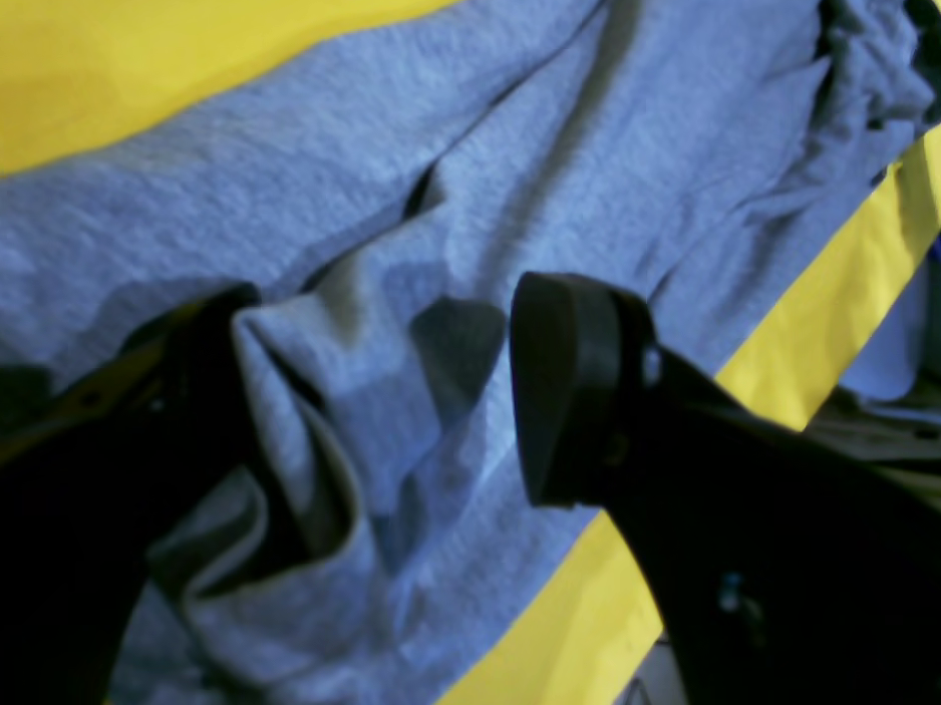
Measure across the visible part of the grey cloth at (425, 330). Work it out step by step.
Actual span ≈ 17.9 cm
Edges: (316, 47), (530, 599)
Span in pixels = √((530 - 316)² + (599 - 47)²) = 592 px
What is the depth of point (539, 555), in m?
0.18
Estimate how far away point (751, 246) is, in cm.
25.8
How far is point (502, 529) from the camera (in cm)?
17.7
